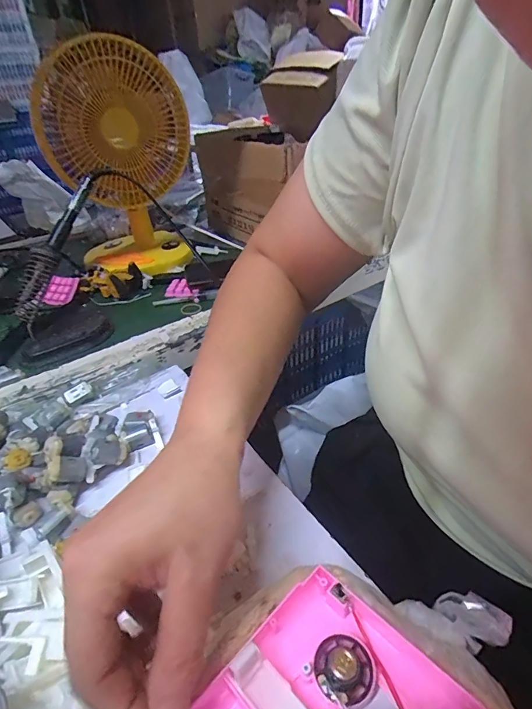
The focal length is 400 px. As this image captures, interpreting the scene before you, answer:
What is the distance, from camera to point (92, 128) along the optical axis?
1.859 ft

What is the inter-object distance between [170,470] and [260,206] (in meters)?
0.62

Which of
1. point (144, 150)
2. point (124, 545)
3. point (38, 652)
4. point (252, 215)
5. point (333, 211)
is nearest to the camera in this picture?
point (124, 545)

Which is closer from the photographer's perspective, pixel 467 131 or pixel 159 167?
pixel 467 131

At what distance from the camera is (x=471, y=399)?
0.21 meters

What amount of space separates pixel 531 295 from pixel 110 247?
0.74 m

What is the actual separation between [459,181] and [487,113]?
3.0 centimetres

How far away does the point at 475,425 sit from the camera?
210mm

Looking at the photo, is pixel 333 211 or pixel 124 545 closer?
pixel 124 545

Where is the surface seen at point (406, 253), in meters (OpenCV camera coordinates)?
(0.085, -0.061, 0.243)

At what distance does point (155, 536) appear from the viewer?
175mm

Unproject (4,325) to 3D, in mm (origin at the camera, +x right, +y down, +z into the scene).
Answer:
(-385, -42, 592)

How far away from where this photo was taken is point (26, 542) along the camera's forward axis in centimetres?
29.7

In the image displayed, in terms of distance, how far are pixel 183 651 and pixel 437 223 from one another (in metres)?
0.24

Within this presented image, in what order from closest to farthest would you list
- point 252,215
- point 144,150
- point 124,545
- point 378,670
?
1. point 124,545
2. point 378,670
3. point 144,150
4. point 252,215

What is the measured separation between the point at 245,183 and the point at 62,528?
60.2 centimetres

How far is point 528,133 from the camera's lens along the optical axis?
17.6 centimetres

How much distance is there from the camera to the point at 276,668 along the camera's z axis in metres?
0.20

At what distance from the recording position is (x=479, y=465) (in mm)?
215

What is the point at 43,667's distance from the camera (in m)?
0.22

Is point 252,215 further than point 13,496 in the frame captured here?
Yes

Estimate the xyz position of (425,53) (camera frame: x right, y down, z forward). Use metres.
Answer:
(0.082, -0.155, 0.207)

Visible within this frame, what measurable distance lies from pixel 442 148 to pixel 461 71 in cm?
3.4
